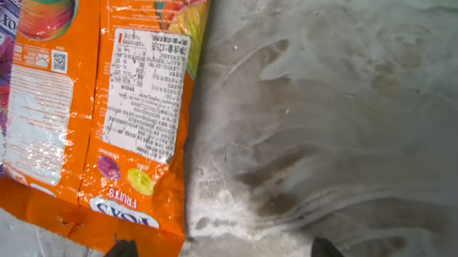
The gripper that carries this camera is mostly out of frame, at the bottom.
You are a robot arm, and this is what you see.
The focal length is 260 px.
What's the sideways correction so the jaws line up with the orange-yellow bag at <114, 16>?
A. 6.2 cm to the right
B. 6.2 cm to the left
B
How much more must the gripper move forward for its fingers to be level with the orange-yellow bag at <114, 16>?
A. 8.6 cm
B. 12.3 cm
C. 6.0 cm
A
